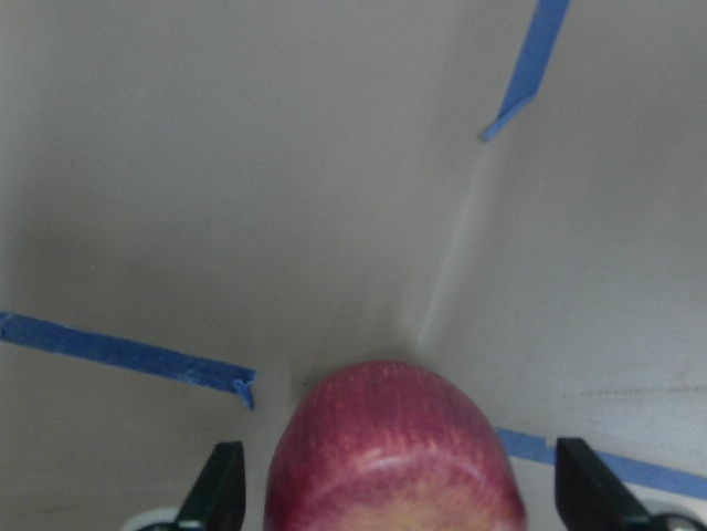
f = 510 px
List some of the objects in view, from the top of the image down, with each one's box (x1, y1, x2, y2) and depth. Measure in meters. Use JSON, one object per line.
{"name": "blue tape strip", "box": [482, 0, 570, 142], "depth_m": 0.160}
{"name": "blue tape strip", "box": [0, 312, 256, 409], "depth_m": 0.164}
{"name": "blue tape strip", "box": [496, 428, 707, 500], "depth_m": 0.190}

